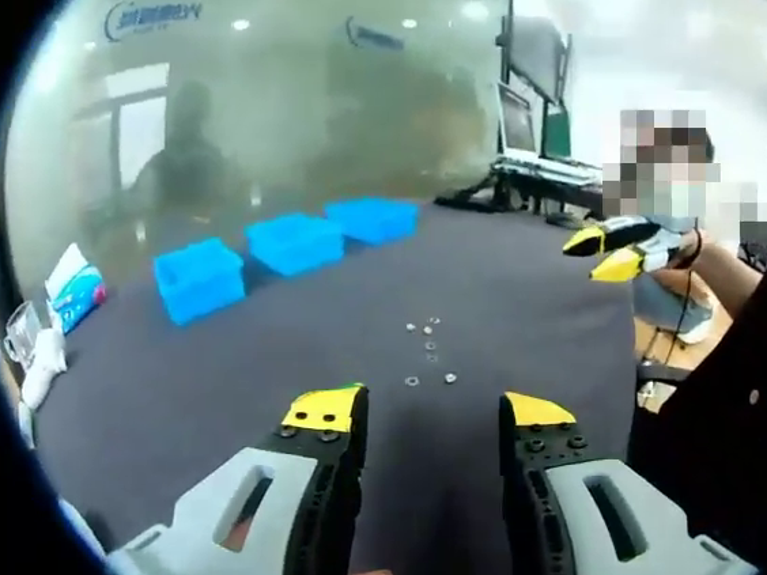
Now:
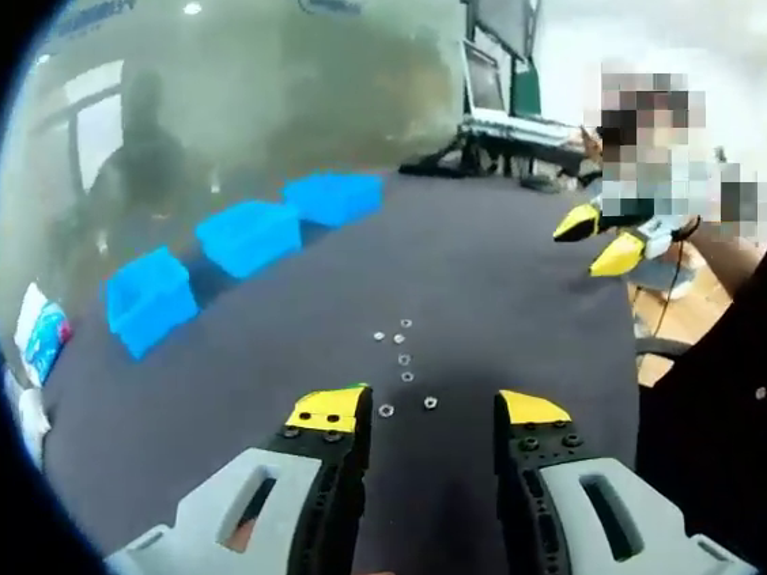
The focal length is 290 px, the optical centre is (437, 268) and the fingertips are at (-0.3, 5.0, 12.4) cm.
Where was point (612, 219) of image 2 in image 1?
[617, 238]
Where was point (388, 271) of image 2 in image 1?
[420, 282]
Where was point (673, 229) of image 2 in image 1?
[670, 246]
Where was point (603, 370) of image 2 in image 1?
[604, 382]
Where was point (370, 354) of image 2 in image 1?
[400, 342]
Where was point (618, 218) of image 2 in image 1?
[622, 237]
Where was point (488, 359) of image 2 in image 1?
[501, 365]
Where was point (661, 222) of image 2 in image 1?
[660, 240]
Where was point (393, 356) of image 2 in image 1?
[421, 343]
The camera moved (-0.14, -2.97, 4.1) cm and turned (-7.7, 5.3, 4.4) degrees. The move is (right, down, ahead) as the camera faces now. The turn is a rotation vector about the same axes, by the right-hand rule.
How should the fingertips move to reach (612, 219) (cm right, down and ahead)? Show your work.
In image 1: (617, 238)
Lens distortion: too large to triangulate
Depth by eye: about 24.9 cm
Right of the camera: about 17.6 cm
Down from the camera: about -4.9 cm
Offset = (right, down, depth) - fingertips = (17.6, -4.9, 24.9) - (-0.3, 5.0, 12.4) = (17.9, -9.9, 12.5) cm
Would the fingertips close on that exact spot? no
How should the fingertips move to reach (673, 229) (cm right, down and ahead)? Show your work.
In image 1: (670, 246)
Lens distortion: large, but it has little effect on this depth
Corrected for the turn = (670, 246) rotated by (7.7, -5.3, -4.4) degrees = (630, 193)
Parallax in x = 630 - 673 = -43 px
Pixels from centre = 630 - 437 = 193 px
Depth = (focal length * move right - pixels from centre * move ahead) / parallax = (290 * (-0.14) - 193 * 4.1) / (-43) = (-40.6 - 791.3) / (-43) = -831.9 / (-43) = 19.3 cm
Right of the camera: about 21.2 cm
Down from the camera: about -3.5 cm
Offset = (right, down, depth) - fingertips = (21.2, -3.5, 19.3) - (-0.3, 5.0, 12.4) = (21.5, -8.5, 6.9) cm
Would the fingertips close on that exact spot? no
